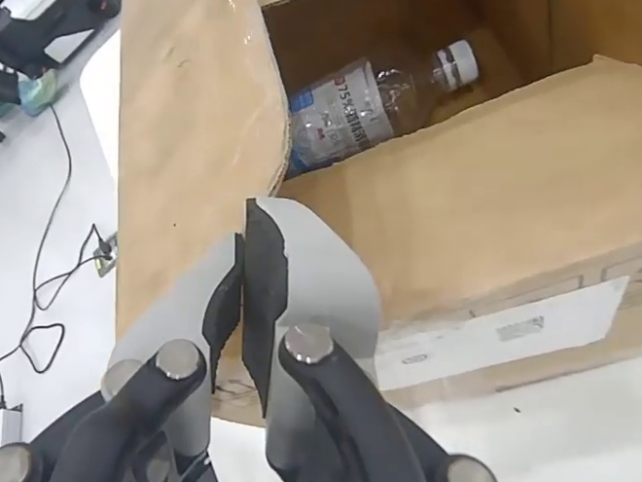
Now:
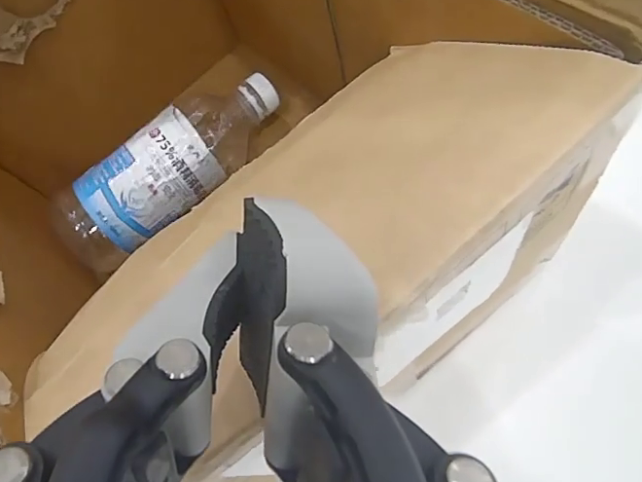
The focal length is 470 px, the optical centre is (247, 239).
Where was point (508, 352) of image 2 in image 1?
out of view
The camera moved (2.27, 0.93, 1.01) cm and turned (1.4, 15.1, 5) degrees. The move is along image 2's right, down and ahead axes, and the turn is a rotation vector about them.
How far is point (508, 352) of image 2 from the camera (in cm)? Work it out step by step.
In image 1: out of view, so can't triangulate
Depth ~ 25.0 cm
